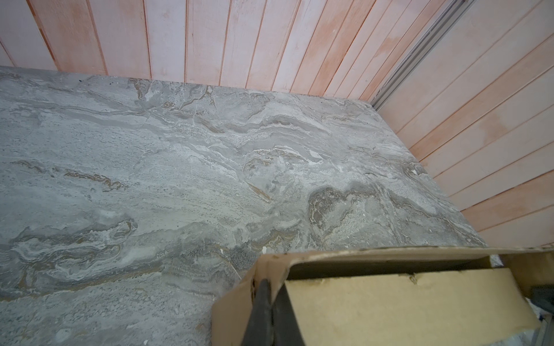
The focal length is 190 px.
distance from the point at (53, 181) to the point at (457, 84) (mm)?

Approximately 942 millimetres.

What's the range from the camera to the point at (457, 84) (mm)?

Around 587 millimetres.

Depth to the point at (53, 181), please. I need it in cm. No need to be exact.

That's 24 centimetres.

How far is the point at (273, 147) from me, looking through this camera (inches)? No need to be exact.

It's 16 inches away.

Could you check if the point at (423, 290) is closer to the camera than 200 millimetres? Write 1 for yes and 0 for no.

1

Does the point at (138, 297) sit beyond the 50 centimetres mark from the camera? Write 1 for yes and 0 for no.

0

